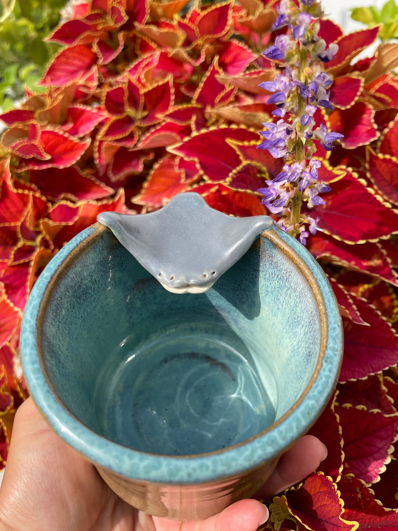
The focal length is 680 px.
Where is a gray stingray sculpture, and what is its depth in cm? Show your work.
Position in the image: (186, 241)
Edge pixels: (98, 220), (271, 225)
Size in the image = sqrt((271 - 98)**2 + (225 - 220)**2) = 173 px
True size ~ 5.4 cm
Distance from the camera = focal length * true size / size in the image = 680 * 5.4 / 173 = 21.2 cm
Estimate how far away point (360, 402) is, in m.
0.256
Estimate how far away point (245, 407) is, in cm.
22.8
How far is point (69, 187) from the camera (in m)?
0.283
